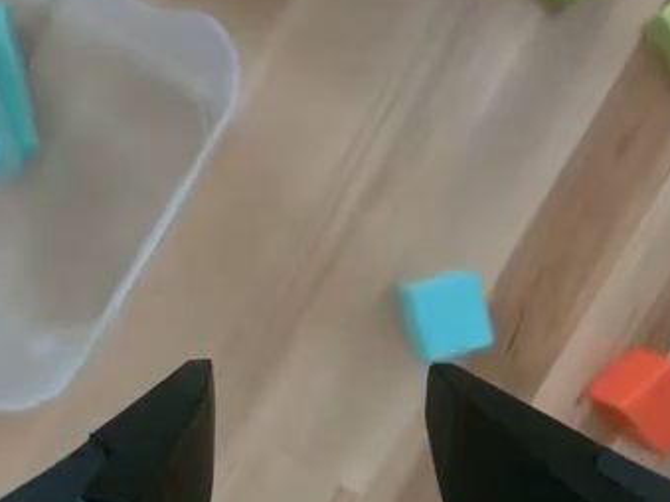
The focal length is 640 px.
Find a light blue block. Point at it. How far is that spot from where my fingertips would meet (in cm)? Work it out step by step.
Where the fingertips would meet: at (340, 397), depth ≈ 11.0 cm
Light blue block: at (441, 299), depth ≈ 25.3 cm
Ahead = object depth − fingertip depth = 25.3 − 11.0 = 14.3 cm
Right of the fingertips ≈ 5.3 cm
Down from the fingertips ≈ -1.3 cm
Total distance = √(ahead² + right² + down²) = √(14.3² + 5.3² + (-1.3)²) = 15.3 cm
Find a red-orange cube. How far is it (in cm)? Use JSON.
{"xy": [647, 398], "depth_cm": 25.8}
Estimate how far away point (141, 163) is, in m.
0.270
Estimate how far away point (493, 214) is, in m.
0.278
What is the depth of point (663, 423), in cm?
25.9
